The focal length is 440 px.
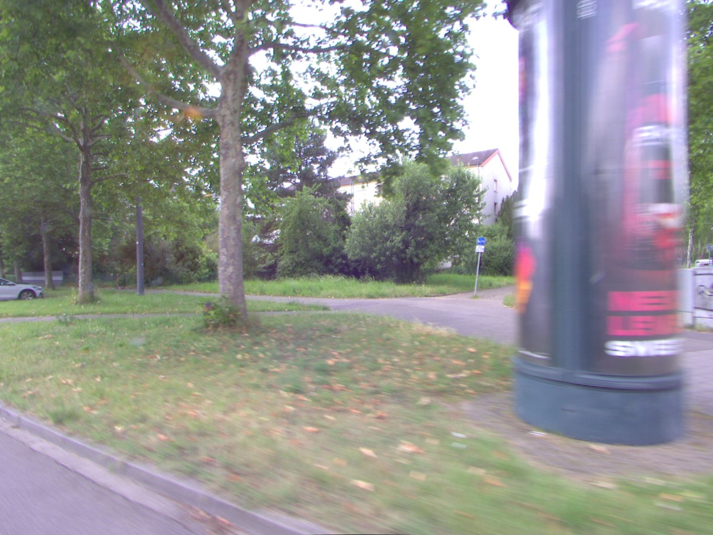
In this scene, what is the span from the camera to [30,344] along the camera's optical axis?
783 cm

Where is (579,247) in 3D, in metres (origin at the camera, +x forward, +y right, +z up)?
(3.77, 1.92, 0.16)

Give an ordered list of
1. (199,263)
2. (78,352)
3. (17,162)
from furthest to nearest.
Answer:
(199,263), (17,162), (78,352)

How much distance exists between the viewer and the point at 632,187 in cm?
367

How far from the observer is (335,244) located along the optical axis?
32148mm

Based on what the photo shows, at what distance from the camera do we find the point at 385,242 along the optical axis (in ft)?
90.9

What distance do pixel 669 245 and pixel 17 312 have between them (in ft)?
59.9

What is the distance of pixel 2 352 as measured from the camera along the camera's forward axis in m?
7.60

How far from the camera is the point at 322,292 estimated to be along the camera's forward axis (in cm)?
2207

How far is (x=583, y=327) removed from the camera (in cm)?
378

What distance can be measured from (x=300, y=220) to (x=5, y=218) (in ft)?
58.0

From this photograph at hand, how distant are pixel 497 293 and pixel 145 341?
20299 mm

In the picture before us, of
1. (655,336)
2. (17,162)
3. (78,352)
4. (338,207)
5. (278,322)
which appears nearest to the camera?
(655,336)

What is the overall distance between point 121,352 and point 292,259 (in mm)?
24817

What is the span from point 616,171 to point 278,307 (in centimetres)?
1346

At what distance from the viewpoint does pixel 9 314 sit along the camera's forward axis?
14955 mm

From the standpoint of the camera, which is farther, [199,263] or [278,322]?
[199,263]

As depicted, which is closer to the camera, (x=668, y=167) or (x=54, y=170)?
(x=668, y=167)

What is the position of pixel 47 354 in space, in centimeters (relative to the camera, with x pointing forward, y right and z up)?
(707, -500, -136)

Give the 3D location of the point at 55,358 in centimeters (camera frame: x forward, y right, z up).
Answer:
(701, -483, -140)

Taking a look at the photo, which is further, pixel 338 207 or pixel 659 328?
pixel 338 207

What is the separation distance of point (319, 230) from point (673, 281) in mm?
28695

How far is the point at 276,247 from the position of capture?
39247 mm
